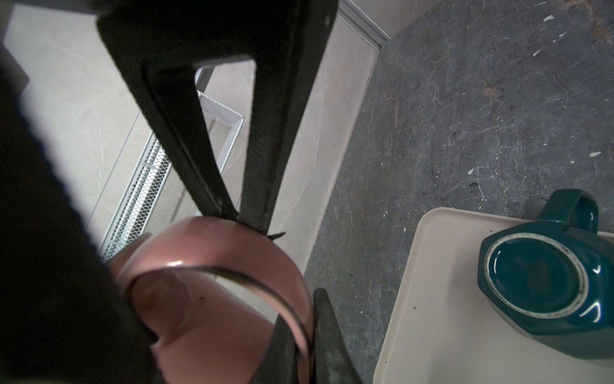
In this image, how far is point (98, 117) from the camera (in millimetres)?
424

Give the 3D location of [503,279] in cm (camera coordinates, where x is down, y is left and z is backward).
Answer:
(6.1, -13.1, -14.3)

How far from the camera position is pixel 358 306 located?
385 millimetres

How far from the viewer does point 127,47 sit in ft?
0.20

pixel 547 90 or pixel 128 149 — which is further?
pixel 128 149

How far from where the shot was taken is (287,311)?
6.2 cm

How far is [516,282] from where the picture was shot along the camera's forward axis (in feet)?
0.45

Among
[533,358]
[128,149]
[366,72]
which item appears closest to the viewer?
[533,358]

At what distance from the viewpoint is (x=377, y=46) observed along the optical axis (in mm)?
684

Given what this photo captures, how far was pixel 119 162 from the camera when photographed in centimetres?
43.9

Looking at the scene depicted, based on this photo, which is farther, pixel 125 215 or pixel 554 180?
pixel 125 215

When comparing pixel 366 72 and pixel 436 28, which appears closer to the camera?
pixel 436 28

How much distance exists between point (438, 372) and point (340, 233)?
0.28 metres

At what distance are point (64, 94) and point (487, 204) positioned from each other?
718 mm

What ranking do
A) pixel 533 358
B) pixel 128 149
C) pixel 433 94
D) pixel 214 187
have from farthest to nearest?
1. pixel 128 149
2. pixel 433 94
3. pixel 533 358
4. pixel 214 187

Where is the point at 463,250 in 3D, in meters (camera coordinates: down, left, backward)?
(0.080, -0.196, -0.269)

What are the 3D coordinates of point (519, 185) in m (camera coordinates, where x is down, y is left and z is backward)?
(0.004, -0.244, -0.246)

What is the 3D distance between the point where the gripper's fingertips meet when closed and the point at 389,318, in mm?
298

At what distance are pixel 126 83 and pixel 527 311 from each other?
22.2 cm

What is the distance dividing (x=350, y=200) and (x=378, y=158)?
0.364 ft

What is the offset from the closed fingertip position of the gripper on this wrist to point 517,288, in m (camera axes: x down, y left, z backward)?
(0.012, -0.135, -0.043)

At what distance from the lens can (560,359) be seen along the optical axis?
180 mm

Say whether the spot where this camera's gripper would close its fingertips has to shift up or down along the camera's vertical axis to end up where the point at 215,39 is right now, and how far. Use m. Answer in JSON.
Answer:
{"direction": "up", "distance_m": 0.082}

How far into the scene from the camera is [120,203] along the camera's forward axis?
1.352 feet

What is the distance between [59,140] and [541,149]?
74.8 centimetres

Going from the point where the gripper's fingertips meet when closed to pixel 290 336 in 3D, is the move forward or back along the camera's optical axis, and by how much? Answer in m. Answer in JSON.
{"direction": "back", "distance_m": 0.032}

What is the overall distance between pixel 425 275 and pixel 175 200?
50.5 cm
